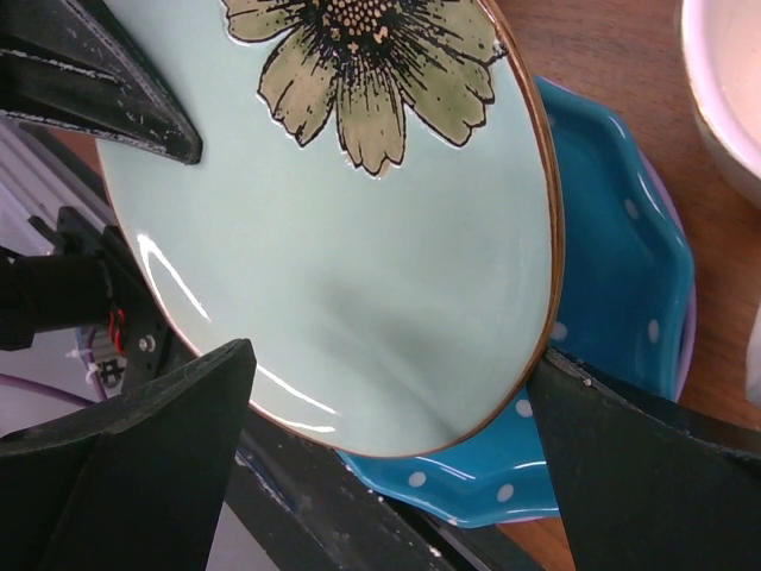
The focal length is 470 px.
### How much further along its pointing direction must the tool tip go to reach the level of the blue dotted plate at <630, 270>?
28 mm

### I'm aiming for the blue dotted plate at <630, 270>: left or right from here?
right

